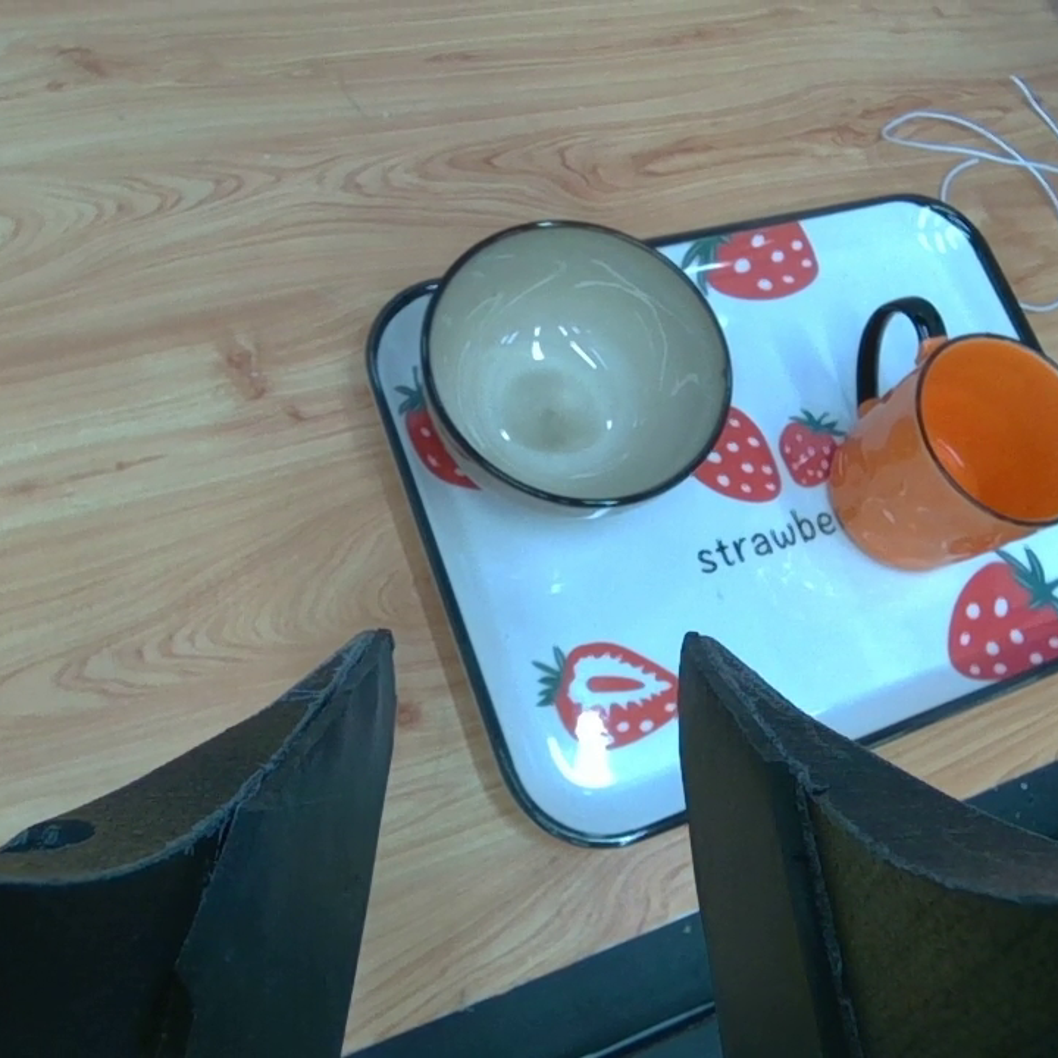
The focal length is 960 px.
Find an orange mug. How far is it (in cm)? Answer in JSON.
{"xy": [929, 457], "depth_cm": 38.9}
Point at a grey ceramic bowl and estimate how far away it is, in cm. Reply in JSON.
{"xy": [576, 354], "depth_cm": 44.3}
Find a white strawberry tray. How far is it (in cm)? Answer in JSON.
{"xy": [726, 560], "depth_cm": 44.9}
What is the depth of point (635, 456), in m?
0.417
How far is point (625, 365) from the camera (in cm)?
43.5
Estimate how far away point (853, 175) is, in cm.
54.8
